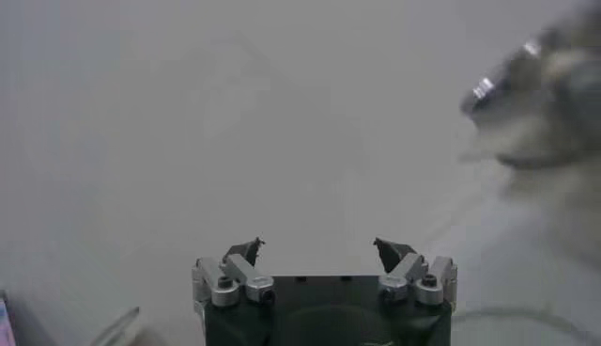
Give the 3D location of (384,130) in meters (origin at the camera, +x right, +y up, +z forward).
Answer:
(0.170, 0.091, 0.637)

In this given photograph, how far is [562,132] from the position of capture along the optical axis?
259 millimetres

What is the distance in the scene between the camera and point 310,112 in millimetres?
630

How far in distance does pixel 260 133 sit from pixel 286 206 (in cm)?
15.7

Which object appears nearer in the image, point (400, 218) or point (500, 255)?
point (500, 255)

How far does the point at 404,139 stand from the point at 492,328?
1.239 ft

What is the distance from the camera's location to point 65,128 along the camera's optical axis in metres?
0.622

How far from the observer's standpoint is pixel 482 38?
636 mm

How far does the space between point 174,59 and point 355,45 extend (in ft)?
1.205

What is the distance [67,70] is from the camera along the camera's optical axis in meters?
0.616

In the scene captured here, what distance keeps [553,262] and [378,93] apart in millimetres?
405

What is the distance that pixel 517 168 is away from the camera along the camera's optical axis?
1.083 feet

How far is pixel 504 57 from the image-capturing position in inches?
25.25

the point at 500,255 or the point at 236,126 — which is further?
the point at 236,126

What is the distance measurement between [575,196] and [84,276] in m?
0.808

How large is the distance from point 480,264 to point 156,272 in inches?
23.79

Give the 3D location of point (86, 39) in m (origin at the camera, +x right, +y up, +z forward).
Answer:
(-0.432, 0.269, 0.613)

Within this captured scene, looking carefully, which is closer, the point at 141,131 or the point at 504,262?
the point at 504,262

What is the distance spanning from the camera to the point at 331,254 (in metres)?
0.647

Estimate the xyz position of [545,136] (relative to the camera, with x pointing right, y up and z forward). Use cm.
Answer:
(21.4, 3.3, 26.9)

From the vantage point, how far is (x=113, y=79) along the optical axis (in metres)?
0.618
